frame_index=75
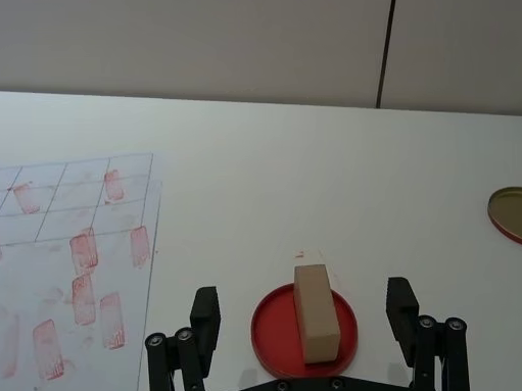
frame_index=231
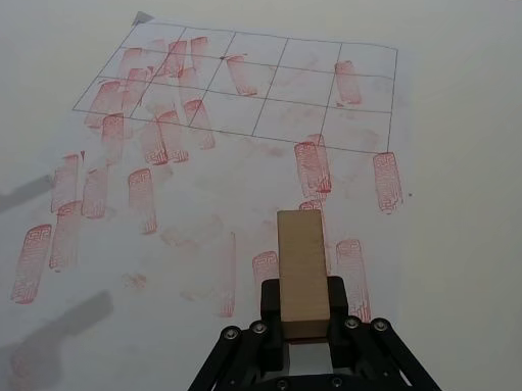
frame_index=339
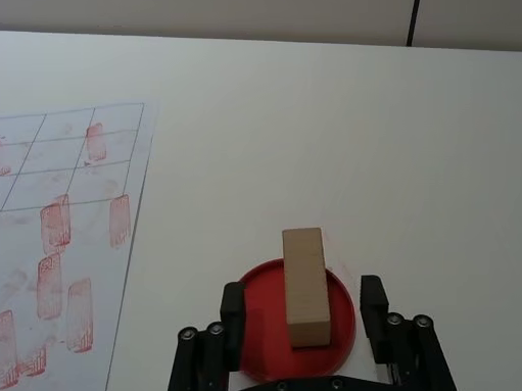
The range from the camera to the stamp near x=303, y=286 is 17 cm.
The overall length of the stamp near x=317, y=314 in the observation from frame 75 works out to 5 cm.
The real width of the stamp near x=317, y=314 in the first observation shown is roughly 2 cm.
